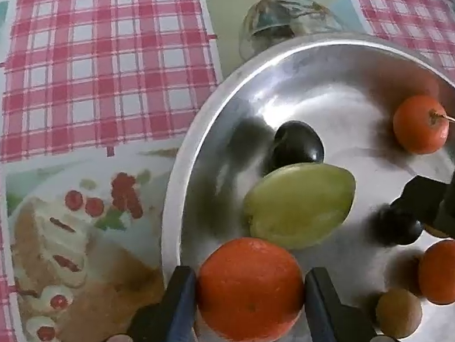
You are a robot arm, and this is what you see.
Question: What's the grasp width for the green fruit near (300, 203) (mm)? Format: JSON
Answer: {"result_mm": 47}

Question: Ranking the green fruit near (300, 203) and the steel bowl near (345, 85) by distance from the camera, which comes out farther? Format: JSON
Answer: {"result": "steel bowl"}

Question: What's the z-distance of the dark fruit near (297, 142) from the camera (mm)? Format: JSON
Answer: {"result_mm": 169}

